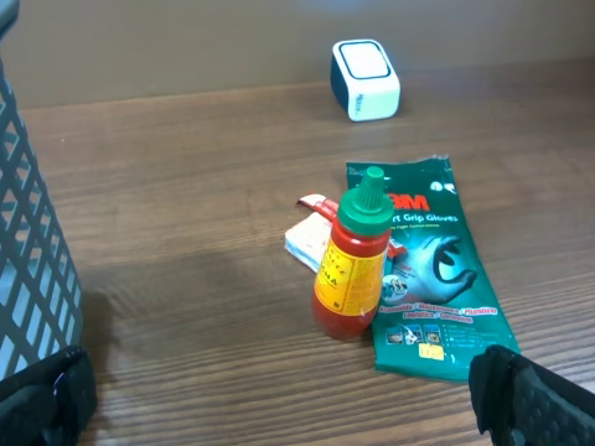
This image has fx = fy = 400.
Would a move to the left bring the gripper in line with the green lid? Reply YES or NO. NO
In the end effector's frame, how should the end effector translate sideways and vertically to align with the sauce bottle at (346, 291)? right 5 centimeters / down 12 centimeters
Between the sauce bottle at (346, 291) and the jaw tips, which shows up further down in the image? the jaw tips
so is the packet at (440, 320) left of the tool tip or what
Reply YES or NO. NO
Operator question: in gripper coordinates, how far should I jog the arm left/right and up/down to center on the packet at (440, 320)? right 14 centimeters / down 18 centimeters
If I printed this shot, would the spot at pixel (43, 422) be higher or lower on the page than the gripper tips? lower
